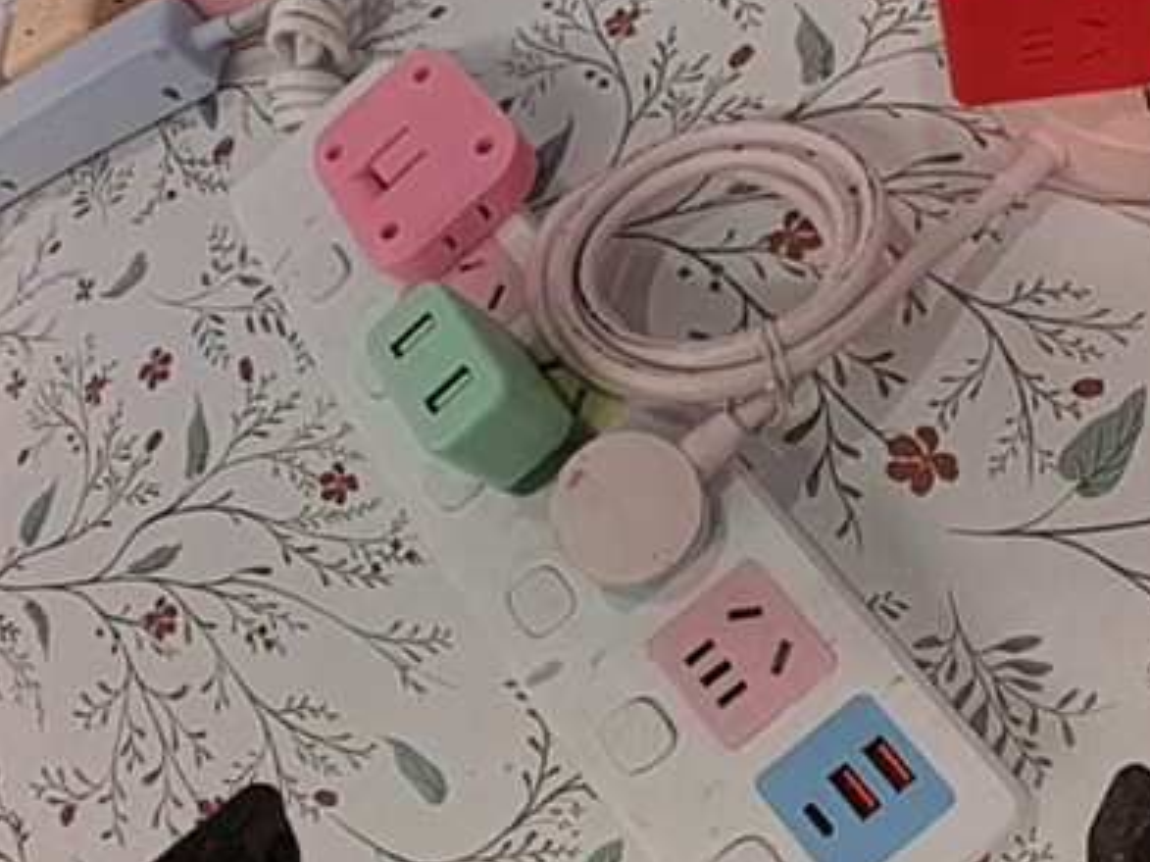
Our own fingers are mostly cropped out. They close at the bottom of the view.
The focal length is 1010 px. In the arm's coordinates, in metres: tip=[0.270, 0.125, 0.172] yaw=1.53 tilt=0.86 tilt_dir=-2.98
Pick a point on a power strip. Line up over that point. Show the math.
Power strip: pixel (142, 66)
Going straight down, the gripper lands at: (827, 781)
Error right in the image ≈ -0.249 m
Error up in the image ≈ 0.251 m
Image right, in the arm's axes = (cos(yaw), sin(yaw)) = (cos(1.53), sin(1.53)) = (0.041, 0.999)
Image up, in the arm's axes = (-sin(yaw), cos(yaw)) = (-0.999, 0.041)
Move = error right × image right + error up × image up = -0.249 × (0.041, 0.999) + 0.251 × (-0.999, 0.041) = (-0.261, -0.238) m
New position = tip + move = (0.270, 0.125) + (-0.261, -0.238) = (0.009, -0.113) m
Distance to move = √((-0.261)² + (-0.238)²) = 0.353 m
Lined up before moving (within 0.02 m)? 0.353 ≥ 0.02, so no
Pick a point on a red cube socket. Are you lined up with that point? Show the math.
Red cube socket: pixel (1083, 22)
Going straight down, the gripper lands at: (827, 781)
Error right in the image ≈ 0.078 m
Error up in the image ≈ 0.163 m
Image right, in the arm's axes = (cos(yaw), sin(yaw)) = (cos(1.53), sin(1.53)) = (0.041, 0.999)
Image up, in the arm's axes = (-sin(yaw), cos(yaw)) = (-0.999, 0.041)
Move = error right × image right + error up × image up = 0.078 × (0.041, 0.999) + 0.163 × (-0.999, 0.041) = (-0.160, 0.085) m
New position = tip + move = (0.270, 0.125) + (-0.160, 0.085) = (0.110, 0.210) m
Distance to move = √((-0.160)² + 0.085²) = 0.181 m
Lined up (within 0.02 m)? 0.181 ≥ 0.02, so no
